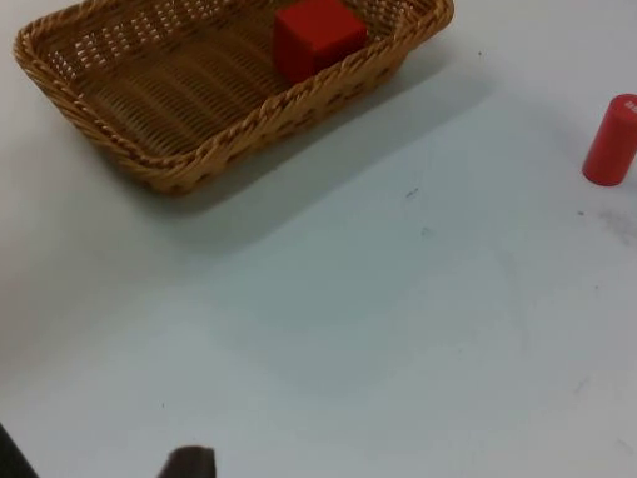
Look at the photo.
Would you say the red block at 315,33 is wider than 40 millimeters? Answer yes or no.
yes
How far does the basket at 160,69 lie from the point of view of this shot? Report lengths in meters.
0.606 meters
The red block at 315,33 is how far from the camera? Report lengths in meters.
0.545 meters
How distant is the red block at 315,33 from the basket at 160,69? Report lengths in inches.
5.2 inches
